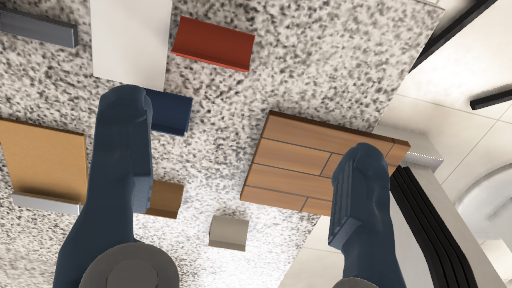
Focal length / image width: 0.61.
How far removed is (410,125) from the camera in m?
1.534

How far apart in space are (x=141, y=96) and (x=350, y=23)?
1.099ft

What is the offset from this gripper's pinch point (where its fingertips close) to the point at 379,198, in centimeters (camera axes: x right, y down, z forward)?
(4.3, 2.1, -1.7)

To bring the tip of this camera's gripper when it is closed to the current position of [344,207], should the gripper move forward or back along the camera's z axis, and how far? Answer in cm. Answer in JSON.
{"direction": "back", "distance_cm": 2.3}

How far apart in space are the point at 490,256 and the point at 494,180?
864 mm

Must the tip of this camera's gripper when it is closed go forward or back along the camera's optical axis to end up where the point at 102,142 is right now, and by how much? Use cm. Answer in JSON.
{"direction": "back", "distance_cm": 3.4}

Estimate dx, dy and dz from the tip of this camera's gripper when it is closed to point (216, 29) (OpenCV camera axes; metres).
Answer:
(-0.044, -0.132, 0.250)

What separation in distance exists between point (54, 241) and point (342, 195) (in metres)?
0.700

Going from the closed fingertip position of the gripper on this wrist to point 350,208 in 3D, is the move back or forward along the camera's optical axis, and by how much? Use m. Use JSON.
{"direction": "back", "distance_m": 0.027}

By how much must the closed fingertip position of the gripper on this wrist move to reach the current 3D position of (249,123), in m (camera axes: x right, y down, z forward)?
(-0.007, -0.027, 0.338)

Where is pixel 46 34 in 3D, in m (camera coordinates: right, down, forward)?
(-0.242, -0.126, 0.367)

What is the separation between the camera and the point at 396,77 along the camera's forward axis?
0.418 metres

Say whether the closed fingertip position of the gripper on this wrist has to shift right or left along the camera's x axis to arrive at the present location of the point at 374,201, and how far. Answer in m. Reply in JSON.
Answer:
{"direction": "right", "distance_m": 0.041}

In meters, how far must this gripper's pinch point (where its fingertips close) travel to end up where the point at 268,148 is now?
0.348

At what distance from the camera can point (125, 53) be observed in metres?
0.393

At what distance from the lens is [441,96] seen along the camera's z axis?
1.437 m

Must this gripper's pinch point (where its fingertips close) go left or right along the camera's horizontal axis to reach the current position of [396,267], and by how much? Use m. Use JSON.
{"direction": "right", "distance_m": 0.040}

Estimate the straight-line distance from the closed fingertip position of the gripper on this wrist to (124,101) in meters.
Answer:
0.047

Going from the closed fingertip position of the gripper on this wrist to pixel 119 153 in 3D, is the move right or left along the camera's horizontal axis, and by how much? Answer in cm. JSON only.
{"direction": "left", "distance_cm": 3.5}

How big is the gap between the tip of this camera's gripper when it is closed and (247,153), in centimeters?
37.3
